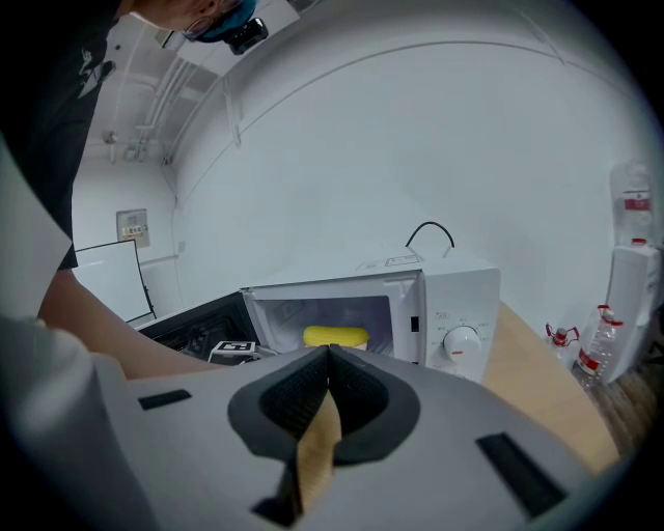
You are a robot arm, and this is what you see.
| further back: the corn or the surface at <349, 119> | The surface at <349, 119> |
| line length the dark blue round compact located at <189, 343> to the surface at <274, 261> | Dark blue round compact not found |
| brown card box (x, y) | Not found |
